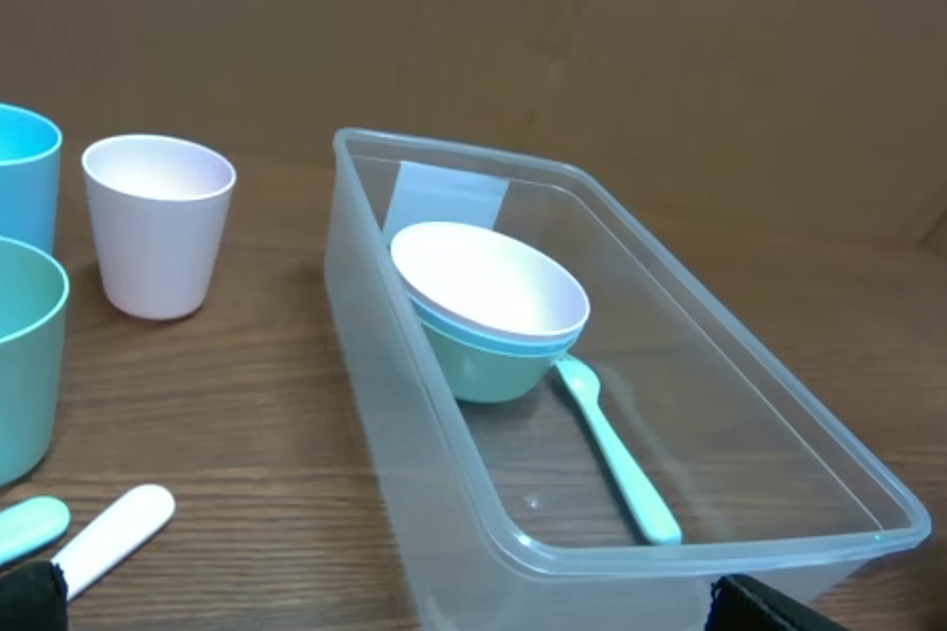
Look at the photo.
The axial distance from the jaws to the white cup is 12.1 inches.
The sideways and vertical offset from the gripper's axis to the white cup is 5.2 inches to the left and 0.1 inches up.
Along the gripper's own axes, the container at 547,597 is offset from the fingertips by 1.9 inches to the right, 3.1 inches down and 3.0 inches forward.
